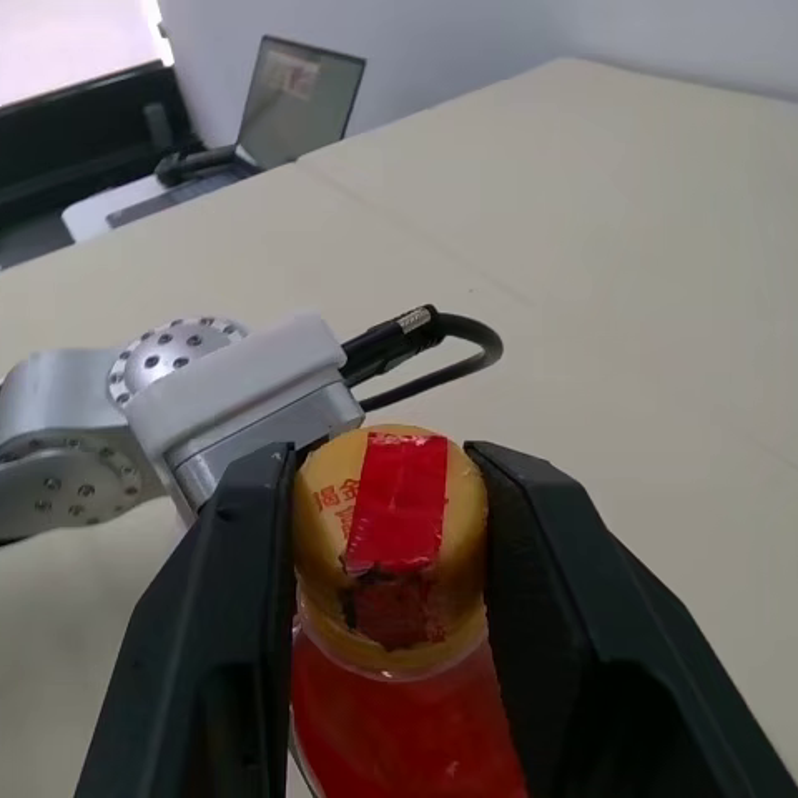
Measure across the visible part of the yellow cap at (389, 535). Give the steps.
Actual size ≈ 3.5 cm
Endpoints: (387, 670), (391, 424)
Size in the image = sqrt((391 - 387)^2 + (670 - 424)^2) = 246 px
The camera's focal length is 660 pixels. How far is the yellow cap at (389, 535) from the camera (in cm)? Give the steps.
Distance = focal length * actual size / size in the image = 660 * 3.5 / 246 = 9.4 cm
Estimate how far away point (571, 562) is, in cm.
6.7
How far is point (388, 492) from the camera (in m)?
0.087
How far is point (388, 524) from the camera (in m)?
0.083
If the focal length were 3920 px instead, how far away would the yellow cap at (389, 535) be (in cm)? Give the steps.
Distance = focal length * actual size / size in the image = 3920 * 3.5 / 246 = 55.8 cm
